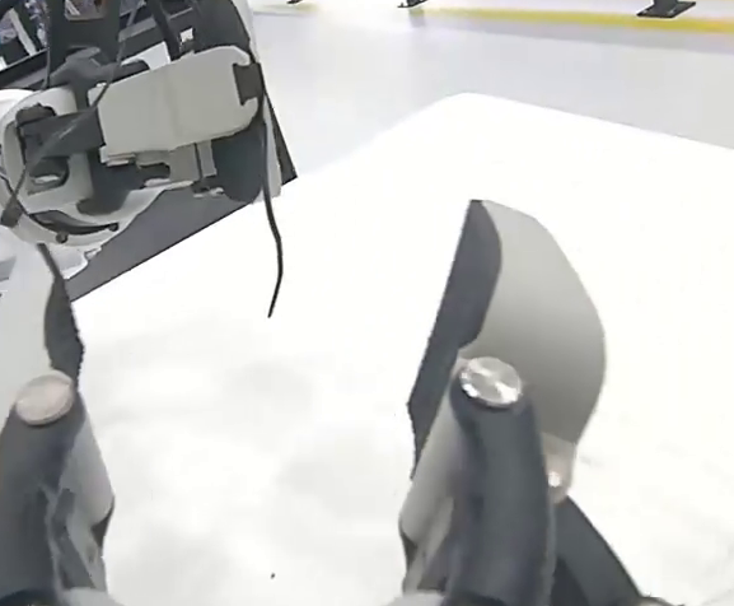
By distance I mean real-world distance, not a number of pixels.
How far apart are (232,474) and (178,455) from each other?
39 mm

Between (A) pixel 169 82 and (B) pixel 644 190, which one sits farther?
(B) pixel 644 190

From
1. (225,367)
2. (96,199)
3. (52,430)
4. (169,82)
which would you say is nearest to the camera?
(52,430)

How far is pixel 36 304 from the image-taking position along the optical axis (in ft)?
0.299

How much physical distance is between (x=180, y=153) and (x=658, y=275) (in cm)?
34.2

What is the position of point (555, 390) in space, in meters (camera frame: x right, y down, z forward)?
(0.024, 0.012, 0.089)

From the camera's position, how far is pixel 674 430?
33.6 cm

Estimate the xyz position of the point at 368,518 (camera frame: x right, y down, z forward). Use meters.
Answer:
(-0.003, 0.110, 0.331)

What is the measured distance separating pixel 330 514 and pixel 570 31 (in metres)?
2.311

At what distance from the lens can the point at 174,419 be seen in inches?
15.71

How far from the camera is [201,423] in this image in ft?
1.290

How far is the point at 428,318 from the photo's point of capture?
1.417 feet

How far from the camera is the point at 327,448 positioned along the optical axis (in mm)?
367

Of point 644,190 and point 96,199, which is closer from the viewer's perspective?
point 96,199

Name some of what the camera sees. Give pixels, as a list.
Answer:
- zip tie (281,269)

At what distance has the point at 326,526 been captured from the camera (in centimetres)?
33.0

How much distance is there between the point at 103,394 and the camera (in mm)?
423

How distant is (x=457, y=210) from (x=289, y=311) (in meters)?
0.166
